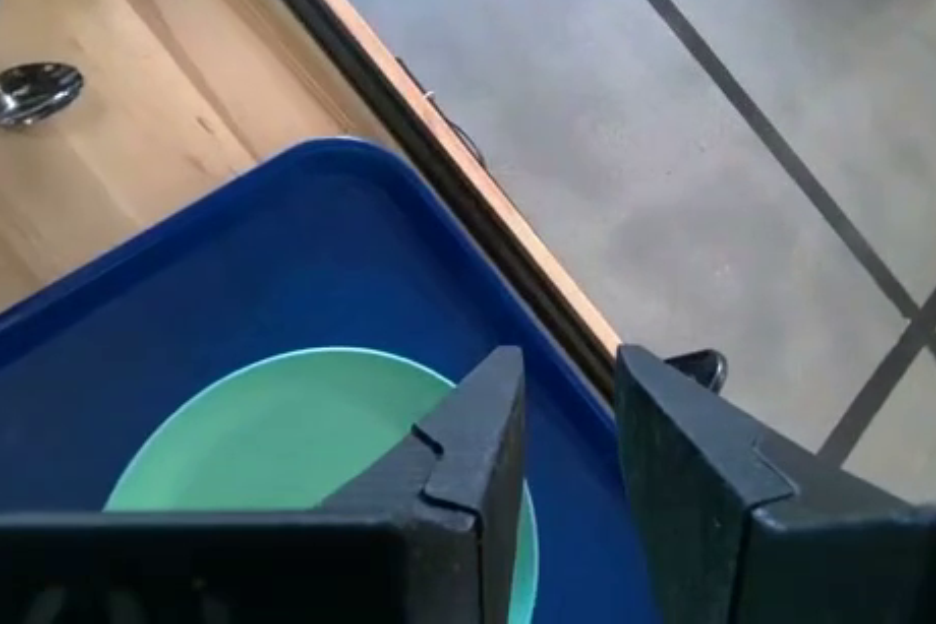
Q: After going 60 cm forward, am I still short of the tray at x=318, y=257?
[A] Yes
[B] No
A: B
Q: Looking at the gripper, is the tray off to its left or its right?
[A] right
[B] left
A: B
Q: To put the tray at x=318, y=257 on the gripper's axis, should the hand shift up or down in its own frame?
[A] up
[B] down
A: B
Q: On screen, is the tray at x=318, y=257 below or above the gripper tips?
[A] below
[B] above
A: B
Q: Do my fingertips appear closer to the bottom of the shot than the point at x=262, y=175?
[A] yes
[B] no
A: A
